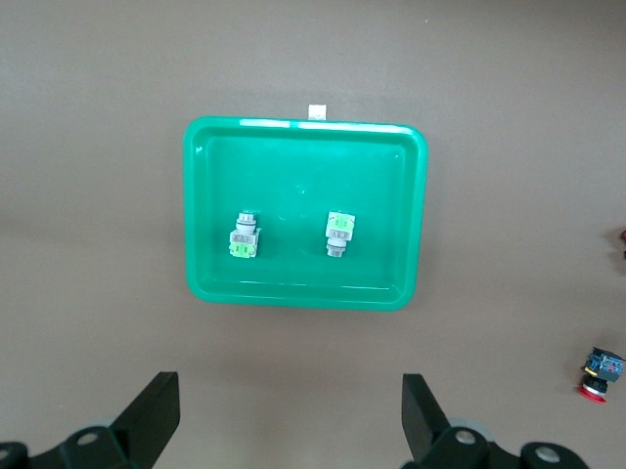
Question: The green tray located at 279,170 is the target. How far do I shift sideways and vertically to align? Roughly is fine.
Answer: 2 inches left, 5 inches up

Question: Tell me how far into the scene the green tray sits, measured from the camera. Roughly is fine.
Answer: 22 inches

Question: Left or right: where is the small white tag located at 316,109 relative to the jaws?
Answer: Right

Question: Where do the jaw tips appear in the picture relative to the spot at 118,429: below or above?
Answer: Above

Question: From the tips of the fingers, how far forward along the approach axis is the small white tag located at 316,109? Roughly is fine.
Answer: 15 inches

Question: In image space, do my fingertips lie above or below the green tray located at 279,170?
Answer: Below

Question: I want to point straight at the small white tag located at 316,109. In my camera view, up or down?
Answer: Up

